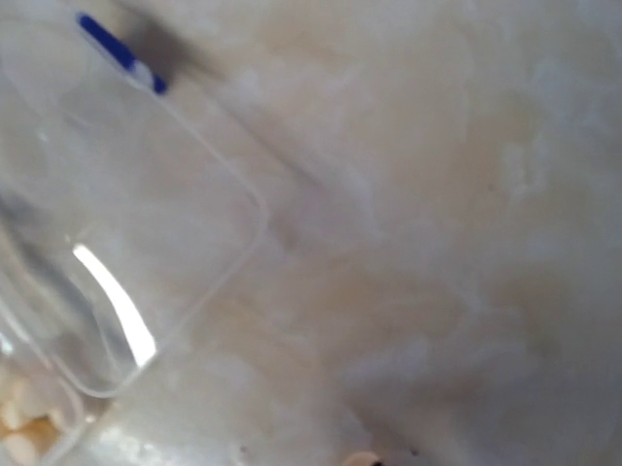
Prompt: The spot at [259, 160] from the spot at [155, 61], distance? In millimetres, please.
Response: 43 mm

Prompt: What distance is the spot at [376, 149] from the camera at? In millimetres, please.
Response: 127 mm

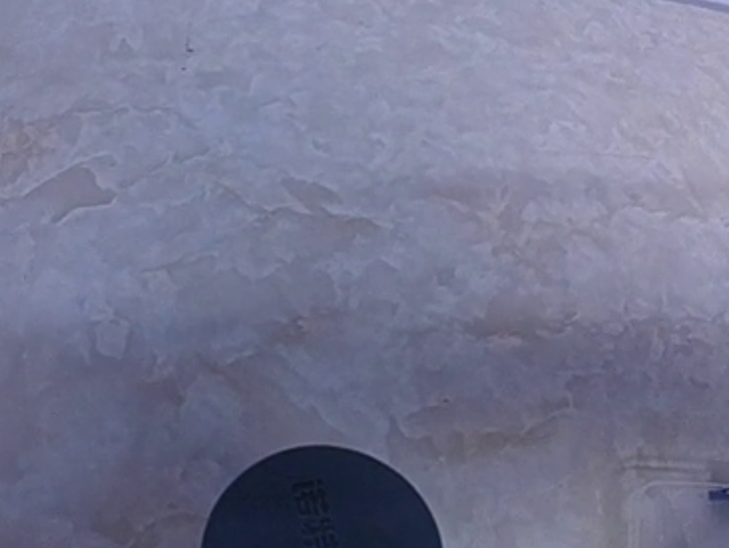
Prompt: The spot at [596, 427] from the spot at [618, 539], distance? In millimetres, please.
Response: 49 mm

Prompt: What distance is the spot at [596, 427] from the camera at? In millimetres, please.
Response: 285 mm

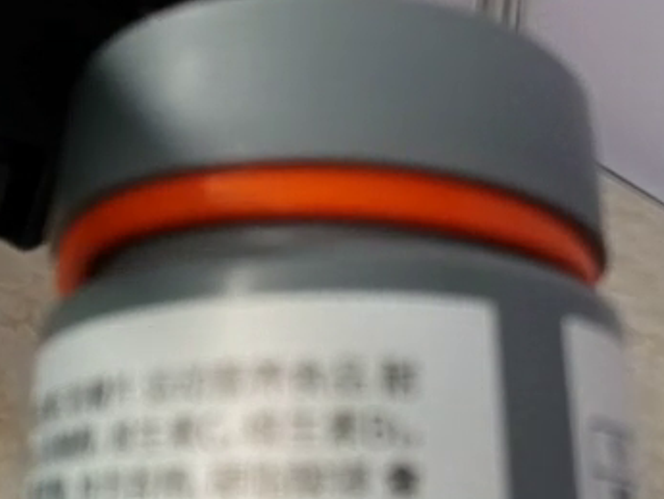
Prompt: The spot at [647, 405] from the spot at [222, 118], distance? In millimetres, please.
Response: 544 mm

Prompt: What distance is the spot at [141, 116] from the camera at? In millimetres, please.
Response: 72 mm

